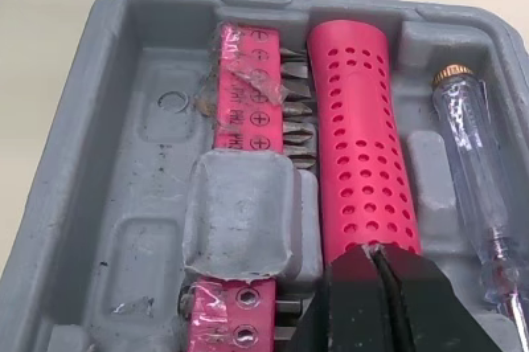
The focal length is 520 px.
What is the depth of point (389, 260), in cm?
9.3
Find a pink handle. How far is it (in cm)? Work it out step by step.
Location: (360, 152)
Edge pixels: (318, 143), (397, 134)
Span in the image = √((397 − 318)² + (143 − 134)²) = 80 px
Actual span ≈ 1.9 cm
Depth = focal length × actual span / span in the image = 520 × 1.9 / 80 = 12.3 cm
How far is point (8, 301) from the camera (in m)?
0.091
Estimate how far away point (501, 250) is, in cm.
11.5
